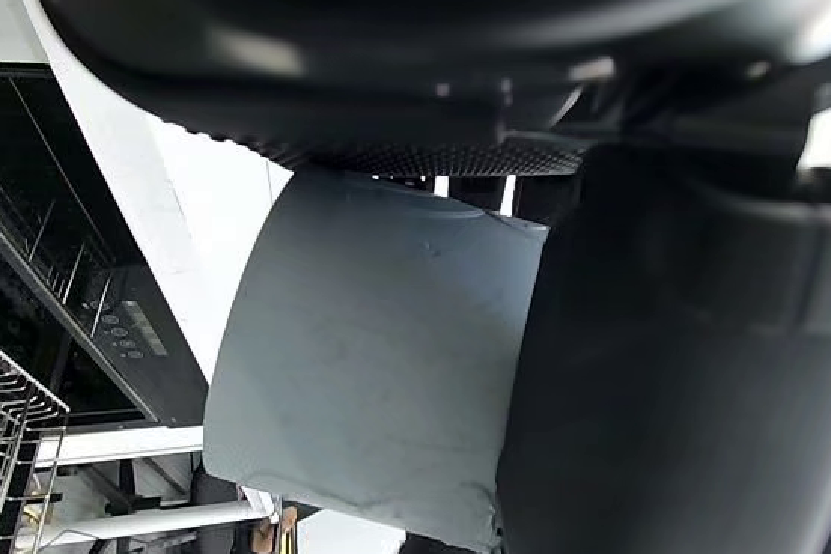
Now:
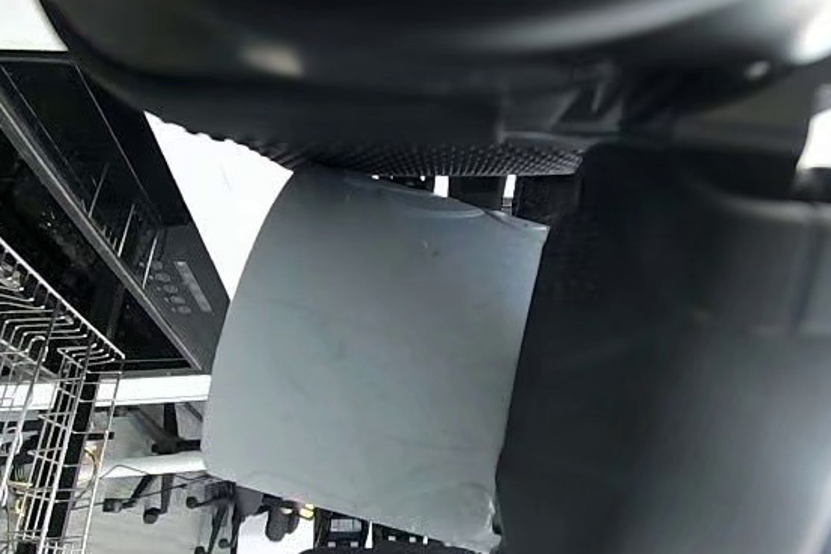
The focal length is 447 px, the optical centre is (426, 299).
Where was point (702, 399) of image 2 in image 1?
moved
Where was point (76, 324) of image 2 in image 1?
[12, 375]
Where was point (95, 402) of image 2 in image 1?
[35, 463]
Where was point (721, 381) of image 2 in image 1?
moved
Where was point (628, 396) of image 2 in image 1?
on the gripper
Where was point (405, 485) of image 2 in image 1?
moved
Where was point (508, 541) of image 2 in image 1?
on the gripper
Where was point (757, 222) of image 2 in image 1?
on the gripper
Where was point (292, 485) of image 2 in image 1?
moved
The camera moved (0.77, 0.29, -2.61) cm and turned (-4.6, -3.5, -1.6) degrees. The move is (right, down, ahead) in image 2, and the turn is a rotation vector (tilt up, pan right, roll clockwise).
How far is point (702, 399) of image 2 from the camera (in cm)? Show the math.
In image 1: it moved, so can't triangulate
Estimated depth ≈ 4.7 cm
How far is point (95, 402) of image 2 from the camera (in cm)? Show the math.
In image 1: (35, 463)
Lens distortion: small
Without the rotation = (35, 463) rotated by (4.6, 3.5, 1.6) degrees = (86, 407)
Parallax in x = 86 - 95 = -9 px, too small to triangulate
Estimated depth ≈ 68.7 cm
